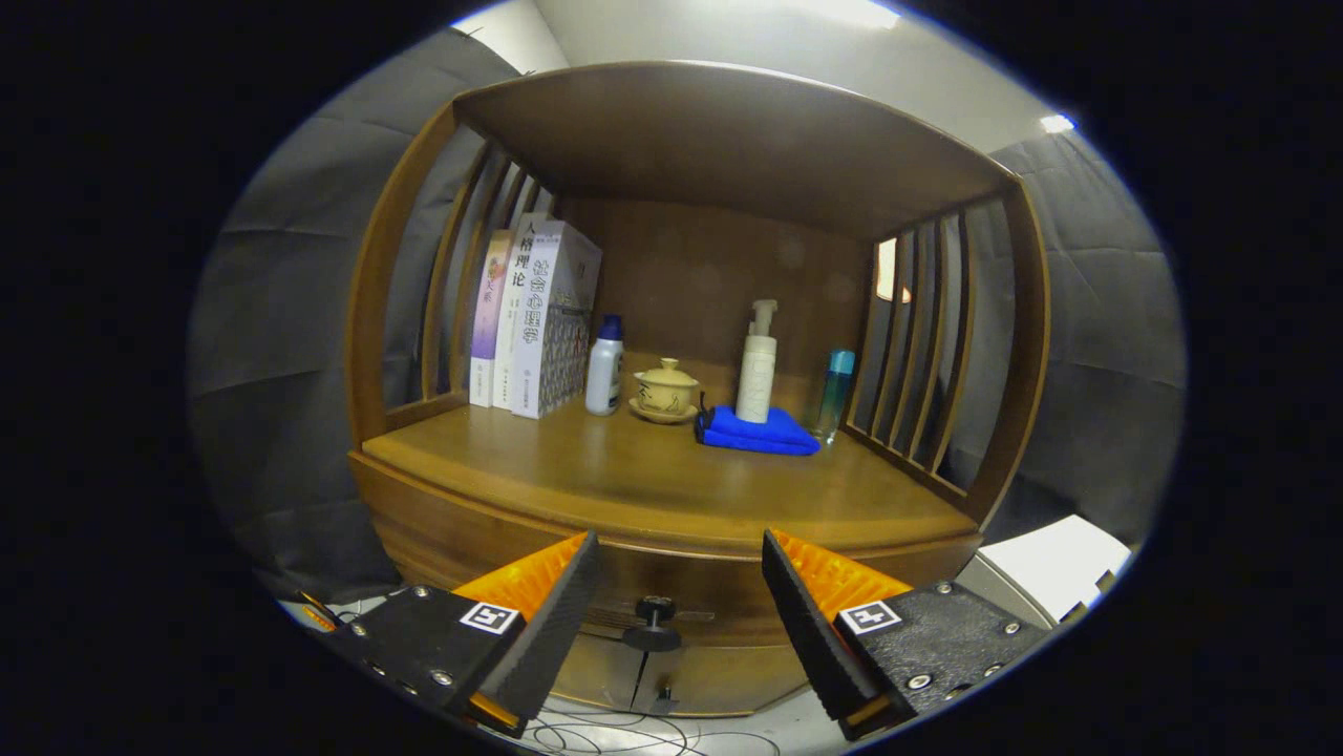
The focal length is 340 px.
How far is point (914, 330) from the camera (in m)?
0.347
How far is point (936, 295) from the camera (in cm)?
29.9
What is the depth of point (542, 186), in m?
0.390
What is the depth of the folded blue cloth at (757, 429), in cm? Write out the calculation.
True span ≈ 13.0 cm
Edge pixels: (695, 424), (808, 433)
Apparent span = √((808 − 695)² + (433 − 424)²) = 113 px
Distance from the camera = focal length × true span / apparent span = 340 × 13.0 / 113 = 39.1 cm
